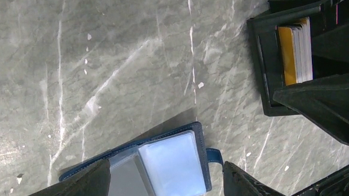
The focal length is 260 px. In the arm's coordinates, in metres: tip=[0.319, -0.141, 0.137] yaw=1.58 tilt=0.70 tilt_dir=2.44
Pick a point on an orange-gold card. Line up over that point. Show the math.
Orange-gold card: pixel (286, 50)
Spot straight below the gripper: (107, 110)
Offset right in the image ~ 0.175 m
Offset up in the image ~ 0.056 m
Image right, in the arm's axes = (cos(yaw), sin(yaw)) = (cos(1.58), sin(1.58)) = (-0.009, 1.000)
Image up, in the arm's axes = (-sin(yaw), cos(yaw)) = (-1.000, -0.009)
Move = offset right * image right + offset up * image up = 0.175 * (-0.009, 1.000) + 0.056 * (-1.000, -0.009) = (-0.058, 0.174) m
New position = tip + move = (0.319, -0.141) + (-0.058, 0.174) = (0.261, 0.033) m
Distance to move = sqrt((-0.058)**2 + 0.174**2) = 0.183 m
Lined up already (within 0.02 m)? 0.183 >= 0.02, so no
